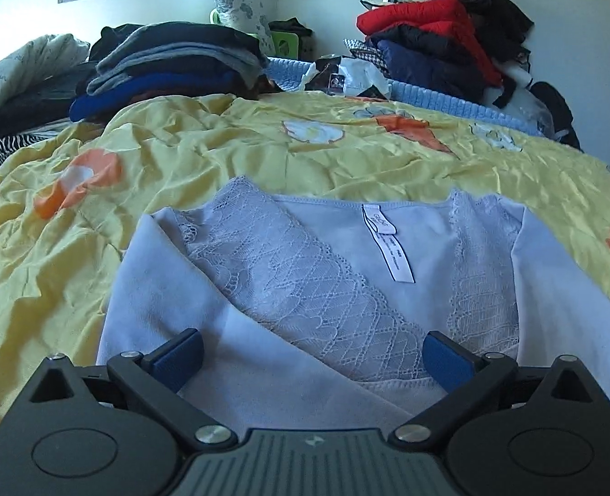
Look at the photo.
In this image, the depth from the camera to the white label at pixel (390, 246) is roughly 20 centimeters.
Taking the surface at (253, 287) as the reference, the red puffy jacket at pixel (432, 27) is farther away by 97 centimeters.
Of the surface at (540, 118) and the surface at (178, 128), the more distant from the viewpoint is the surface at (540, 118).
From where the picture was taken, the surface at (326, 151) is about 31 centimeters away.
